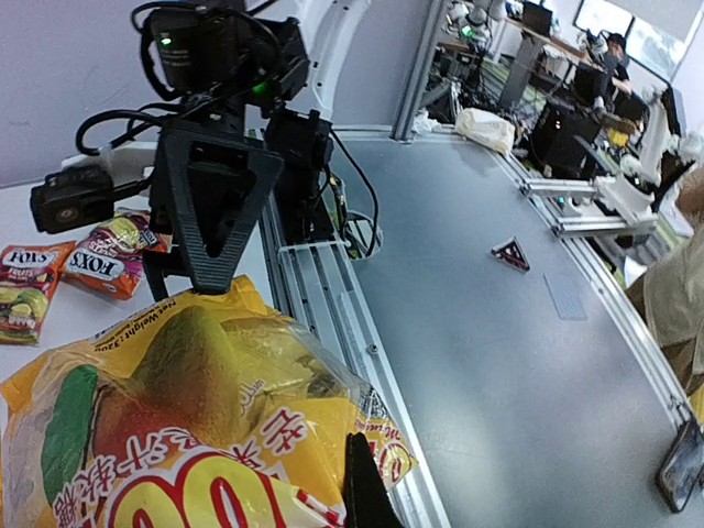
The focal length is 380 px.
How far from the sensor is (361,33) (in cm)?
58.0

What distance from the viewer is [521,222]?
0.646 metres

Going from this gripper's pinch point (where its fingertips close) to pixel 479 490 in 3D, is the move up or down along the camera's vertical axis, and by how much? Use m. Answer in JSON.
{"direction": "down", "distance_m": 0.192}

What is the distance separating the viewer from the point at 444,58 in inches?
98.16

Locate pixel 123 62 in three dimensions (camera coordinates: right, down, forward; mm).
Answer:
(-356, -320, 485)

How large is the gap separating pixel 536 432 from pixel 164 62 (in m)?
0.520

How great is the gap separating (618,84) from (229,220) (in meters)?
4.104

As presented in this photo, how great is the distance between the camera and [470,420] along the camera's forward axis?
379mm

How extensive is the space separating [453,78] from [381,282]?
257.6 cm

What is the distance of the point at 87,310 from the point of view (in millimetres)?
398

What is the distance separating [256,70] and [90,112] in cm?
47.7

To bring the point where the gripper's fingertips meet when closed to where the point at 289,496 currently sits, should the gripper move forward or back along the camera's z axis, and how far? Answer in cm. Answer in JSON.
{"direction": "back", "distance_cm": 3.1}

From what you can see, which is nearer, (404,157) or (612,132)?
(404,157)

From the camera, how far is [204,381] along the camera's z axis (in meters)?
0.098

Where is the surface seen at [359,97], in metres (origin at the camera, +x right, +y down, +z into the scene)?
(0.035, -0.313, 0.687)

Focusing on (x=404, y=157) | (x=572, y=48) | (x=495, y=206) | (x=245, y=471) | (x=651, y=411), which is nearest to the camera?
(x=245, y=471)

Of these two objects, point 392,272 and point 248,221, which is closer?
point 248,221

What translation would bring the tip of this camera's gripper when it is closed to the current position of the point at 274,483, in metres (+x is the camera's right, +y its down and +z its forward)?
(-0.013, -0.008, -0.028)

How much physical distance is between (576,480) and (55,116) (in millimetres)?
960

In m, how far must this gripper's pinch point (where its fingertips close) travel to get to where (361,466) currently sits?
0.020

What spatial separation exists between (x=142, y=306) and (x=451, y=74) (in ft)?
9.072

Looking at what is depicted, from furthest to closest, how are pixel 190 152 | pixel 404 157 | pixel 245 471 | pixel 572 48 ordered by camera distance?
1. pixel 572 48
2. pixel 404 157
3. pixel 190 152
4. pixel 245 471

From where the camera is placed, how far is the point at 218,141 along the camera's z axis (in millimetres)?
177

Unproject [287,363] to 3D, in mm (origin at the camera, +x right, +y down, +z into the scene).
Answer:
(-16, 32, 109)

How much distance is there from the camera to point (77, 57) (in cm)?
44.5

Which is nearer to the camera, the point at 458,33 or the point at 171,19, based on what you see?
the point at 171,19

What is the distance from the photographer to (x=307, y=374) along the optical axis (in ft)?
0.348
